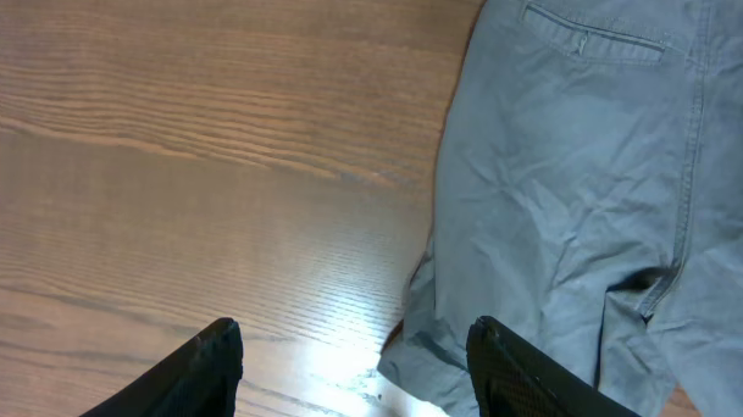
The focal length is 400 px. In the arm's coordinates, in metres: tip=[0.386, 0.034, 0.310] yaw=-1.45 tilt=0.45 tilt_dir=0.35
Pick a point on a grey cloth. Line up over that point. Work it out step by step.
Grey cloth: pixel (587, 242)
Going straight down, the gripper lands at: (387, 225)
Error right in the image ≈ 0.200 m
Error up in the image ≈ -0.012 m
Image right, in the arm's axes = (cos(yaw), sin(yaw)) = (cos(-1.45), sin(-1.45)) = (0.121, -0.993)
Image up, in the arm's axes = (-sin(yaw), cos(yaw)) = (0.993, 0.121)
Move = error right × image right + error up × image up = 0.200 × (0.121, -0.993) + (-0.012) × (0.993, 0.121) = (0.012, -0.200) m
New position = tip + move = (0.386, 0.034) + (0.012, -0.200) = (0.398, -0.166) m
Length of the move = √(0.012² + (-0.200)²) = 0.200 m
Lined up to begin with (within 0.02 m)? 0.200 ≥ 0.02, so no
